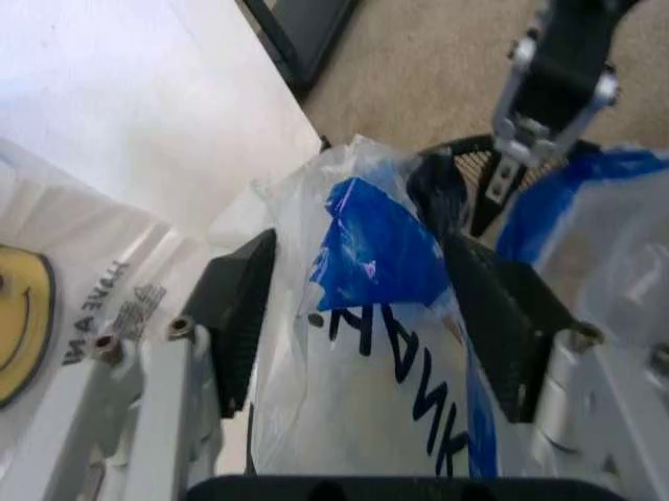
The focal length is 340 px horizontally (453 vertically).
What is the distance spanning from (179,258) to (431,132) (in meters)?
0.558

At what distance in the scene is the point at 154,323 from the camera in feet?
1.327

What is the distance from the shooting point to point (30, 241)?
0.323 m

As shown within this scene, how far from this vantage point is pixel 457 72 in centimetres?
75.9

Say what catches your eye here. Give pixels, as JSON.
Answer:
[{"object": "bag", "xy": [365, 355]}]

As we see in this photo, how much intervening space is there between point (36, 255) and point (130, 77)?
0.808 ft

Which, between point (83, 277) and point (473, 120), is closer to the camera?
point (83, 277)

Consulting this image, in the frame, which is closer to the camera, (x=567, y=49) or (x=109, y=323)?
(x=567, y=49)

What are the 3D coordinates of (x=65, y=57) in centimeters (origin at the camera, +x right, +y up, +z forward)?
(-33.3, 18.1, 41.3)

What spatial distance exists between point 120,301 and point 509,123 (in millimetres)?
399

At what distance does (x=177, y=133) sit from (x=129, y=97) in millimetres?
78

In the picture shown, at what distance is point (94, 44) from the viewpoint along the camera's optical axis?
1.452 ft

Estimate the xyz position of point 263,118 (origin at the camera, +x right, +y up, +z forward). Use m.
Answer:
(-0.149, 0.214, 0.718)

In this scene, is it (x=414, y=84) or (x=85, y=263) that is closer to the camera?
(x=85, y=263)

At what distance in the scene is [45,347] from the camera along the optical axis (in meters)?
0.321

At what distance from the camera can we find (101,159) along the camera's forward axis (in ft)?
1.448

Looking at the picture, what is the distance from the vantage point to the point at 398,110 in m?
0.829

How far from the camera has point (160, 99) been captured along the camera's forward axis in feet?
1.701
